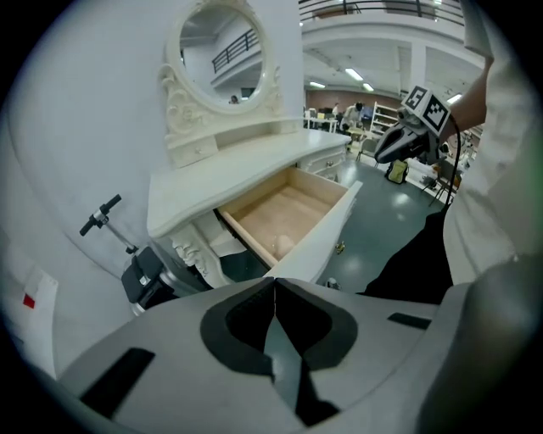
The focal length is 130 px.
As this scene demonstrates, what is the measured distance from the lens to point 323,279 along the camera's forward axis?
32.78 inches

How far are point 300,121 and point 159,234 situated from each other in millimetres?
898

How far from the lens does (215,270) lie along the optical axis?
1.290 feet

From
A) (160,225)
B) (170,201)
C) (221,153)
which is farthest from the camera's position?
(221,153)

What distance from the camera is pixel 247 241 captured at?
25.1 centimetres

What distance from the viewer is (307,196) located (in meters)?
0.45

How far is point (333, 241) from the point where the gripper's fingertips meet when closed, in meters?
0.13

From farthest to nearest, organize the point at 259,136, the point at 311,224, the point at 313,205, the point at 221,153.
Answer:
the point at 259,136 > the point at 221,153 > the point at 313,205 > the point at 311,224

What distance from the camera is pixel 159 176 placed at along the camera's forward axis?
38.8 cm

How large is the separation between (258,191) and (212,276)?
339 millimetres

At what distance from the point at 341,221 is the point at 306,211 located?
0.17m

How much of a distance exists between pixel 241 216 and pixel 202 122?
46.9 cm

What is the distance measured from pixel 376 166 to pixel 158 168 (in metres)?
3.21

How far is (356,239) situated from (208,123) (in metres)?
1.36

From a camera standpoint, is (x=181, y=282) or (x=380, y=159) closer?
(x=380, y=159)

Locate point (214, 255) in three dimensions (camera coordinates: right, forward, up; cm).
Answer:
(-18.5, 37.2, -12.9)

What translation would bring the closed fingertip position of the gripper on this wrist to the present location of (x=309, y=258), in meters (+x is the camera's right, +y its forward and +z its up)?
(0.046, 0.071, -0.012)

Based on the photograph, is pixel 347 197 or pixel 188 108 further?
pixel 188 108

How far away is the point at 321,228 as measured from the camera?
219 mm

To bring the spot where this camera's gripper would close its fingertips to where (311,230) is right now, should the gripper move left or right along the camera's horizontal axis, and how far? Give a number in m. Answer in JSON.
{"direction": "right", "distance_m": 0.059}

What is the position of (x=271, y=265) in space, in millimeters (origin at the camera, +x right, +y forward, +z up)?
(-2, 213, -89)

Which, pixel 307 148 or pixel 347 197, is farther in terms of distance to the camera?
pixel 307 148

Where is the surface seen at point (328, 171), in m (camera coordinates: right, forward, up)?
(0.289, 0.615, 0.225)

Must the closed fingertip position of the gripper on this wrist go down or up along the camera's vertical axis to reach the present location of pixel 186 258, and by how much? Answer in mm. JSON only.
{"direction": "down", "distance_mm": 64}

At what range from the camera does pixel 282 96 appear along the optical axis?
0.61 m

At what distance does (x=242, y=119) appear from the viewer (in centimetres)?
55.9

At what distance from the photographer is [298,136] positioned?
0.60m
